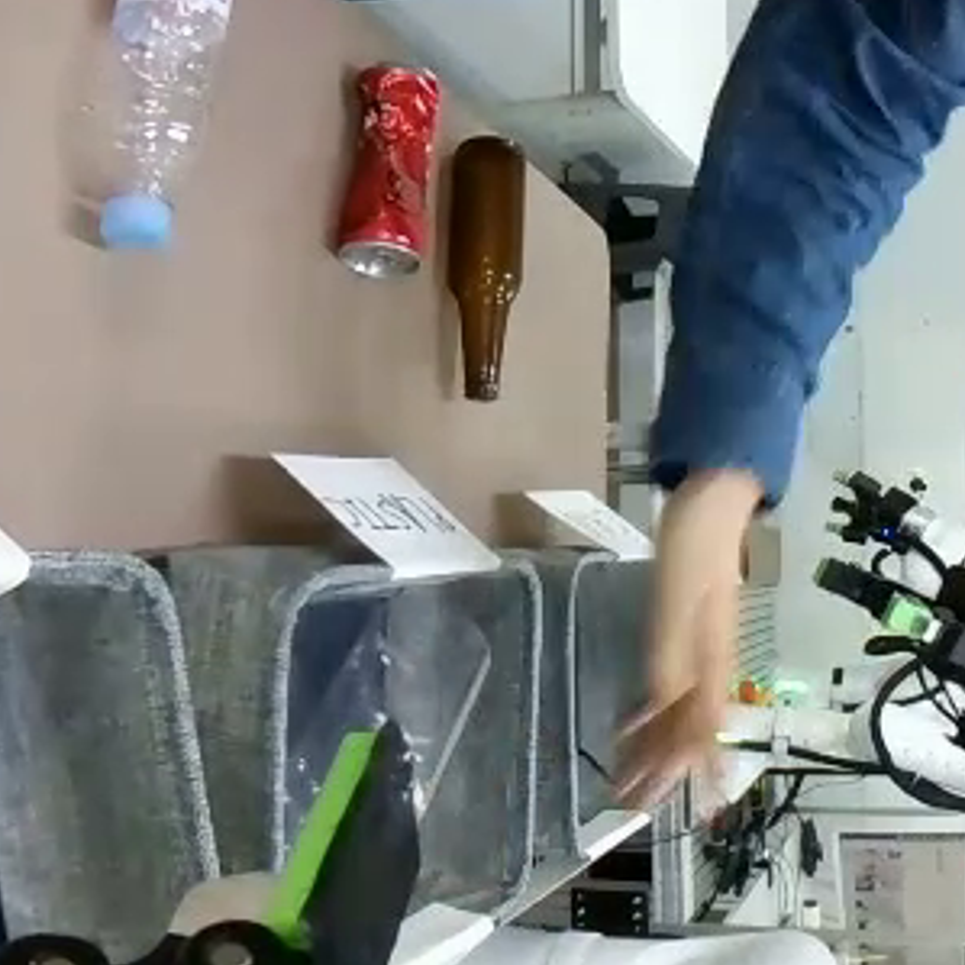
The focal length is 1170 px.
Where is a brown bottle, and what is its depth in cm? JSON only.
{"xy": [488, 233], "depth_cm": 83.4}
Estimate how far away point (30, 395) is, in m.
0.45
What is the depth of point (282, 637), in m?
0.47
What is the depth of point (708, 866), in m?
2.19
